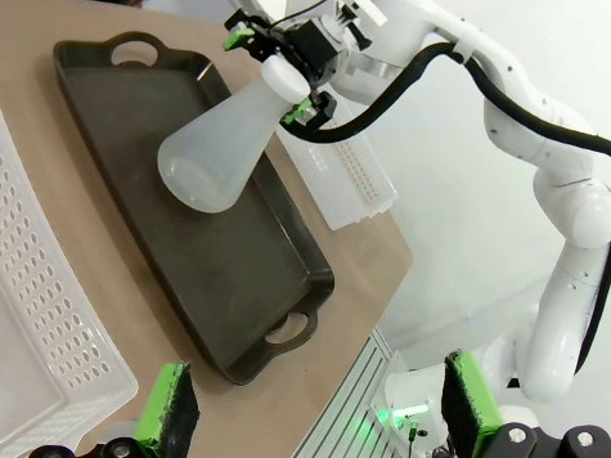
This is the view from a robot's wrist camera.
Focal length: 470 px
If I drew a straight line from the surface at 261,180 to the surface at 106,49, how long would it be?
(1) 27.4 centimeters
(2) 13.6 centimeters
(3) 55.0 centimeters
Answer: 1
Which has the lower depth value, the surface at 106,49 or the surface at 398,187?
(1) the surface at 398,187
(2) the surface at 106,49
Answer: 2
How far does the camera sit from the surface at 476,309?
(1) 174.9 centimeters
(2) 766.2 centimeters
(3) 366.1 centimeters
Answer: 1
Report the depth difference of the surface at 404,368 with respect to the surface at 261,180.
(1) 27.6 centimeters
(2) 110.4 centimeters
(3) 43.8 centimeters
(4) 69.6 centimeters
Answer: 3
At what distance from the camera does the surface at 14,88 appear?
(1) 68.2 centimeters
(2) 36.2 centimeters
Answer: 2
